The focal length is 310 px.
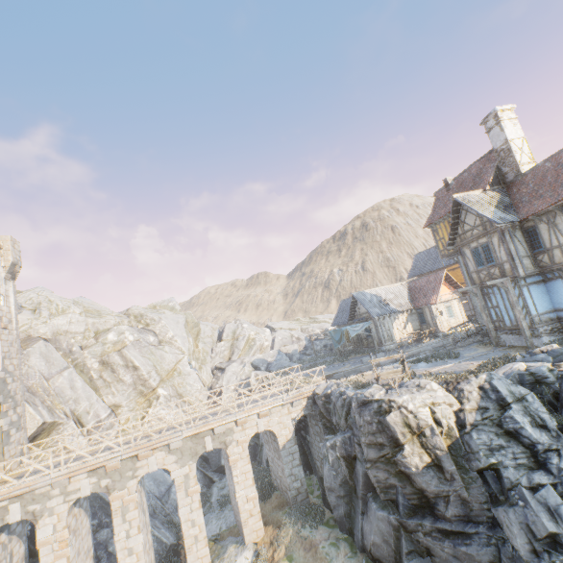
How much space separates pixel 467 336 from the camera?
22.2 meters

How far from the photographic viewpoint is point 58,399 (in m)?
24.8

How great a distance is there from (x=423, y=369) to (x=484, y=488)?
25.8 feet

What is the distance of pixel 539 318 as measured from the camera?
1709 centimetres

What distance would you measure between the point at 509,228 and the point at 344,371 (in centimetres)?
1484

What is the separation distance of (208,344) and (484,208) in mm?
34363

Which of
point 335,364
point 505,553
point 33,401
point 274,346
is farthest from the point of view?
point 274,346

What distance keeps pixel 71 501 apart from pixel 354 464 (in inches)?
545

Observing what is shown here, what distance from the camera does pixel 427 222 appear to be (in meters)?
26.1

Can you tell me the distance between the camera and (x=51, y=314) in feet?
97.7

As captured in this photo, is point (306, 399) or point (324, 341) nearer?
point (306, 399)

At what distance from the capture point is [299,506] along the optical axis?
18.4 meters

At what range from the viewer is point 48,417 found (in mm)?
22792

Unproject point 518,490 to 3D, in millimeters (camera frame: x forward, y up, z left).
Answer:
(10044, -6832, -7752)

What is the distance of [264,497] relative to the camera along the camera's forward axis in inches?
814

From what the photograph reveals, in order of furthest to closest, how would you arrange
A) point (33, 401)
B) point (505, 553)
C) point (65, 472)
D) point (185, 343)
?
point (185, 343) → point (33, 401) → point (65, 472) → point (505, 553)

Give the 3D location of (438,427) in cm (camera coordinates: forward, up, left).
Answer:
(1211, -573, -620)

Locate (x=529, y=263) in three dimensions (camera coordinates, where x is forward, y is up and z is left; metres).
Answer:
(17.05, 0.99, -14.03)

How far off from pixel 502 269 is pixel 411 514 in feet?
45.7

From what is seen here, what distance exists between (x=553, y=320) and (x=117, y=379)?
3519cm

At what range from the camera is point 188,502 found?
661 inches

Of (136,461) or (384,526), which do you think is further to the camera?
(136,461)

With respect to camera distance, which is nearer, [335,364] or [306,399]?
[306,399]
